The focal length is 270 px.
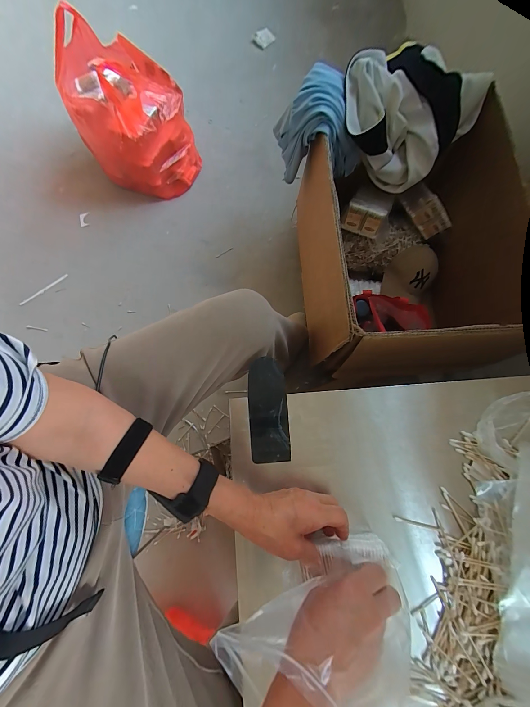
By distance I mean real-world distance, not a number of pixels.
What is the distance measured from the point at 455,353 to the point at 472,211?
1.553 feet

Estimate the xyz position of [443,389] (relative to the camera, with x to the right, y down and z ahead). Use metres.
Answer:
(0.283, 0.057, 0.435)

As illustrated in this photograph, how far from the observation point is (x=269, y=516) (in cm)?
31.8

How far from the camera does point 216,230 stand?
1.057 meters

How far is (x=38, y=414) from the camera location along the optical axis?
22.0 centimetres

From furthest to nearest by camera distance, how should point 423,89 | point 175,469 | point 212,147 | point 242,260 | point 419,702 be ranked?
point 212,147 > point 242,260 > point 423,89 > point 419,702 > point 175,469

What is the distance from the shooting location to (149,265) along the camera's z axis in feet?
3.323

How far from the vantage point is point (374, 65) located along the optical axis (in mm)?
580

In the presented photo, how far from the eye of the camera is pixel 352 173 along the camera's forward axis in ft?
2.490

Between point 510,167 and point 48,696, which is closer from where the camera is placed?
point 48,696

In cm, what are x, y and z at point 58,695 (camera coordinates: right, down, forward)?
(-22.5, 37.3, 30.0)

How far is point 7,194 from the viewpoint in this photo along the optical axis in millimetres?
1164

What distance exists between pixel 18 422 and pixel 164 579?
0.808 meters

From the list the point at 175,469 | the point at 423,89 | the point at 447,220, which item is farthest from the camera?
the point at 447,220

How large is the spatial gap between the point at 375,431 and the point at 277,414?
153 millimetres

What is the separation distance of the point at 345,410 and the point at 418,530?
0.193 meters

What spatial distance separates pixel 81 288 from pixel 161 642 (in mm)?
1030

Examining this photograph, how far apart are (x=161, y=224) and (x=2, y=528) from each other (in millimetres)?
1098

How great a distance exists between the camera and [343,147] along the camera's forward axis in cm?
68.2

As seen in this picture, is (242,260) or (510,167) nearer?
(510,167)

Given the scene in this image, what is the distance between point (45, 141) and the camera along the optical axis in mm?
1184

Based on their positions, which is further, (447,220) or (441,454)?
(447,220)

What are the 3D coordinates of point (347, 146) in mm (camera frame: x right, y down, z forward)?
(205, -514, 681)
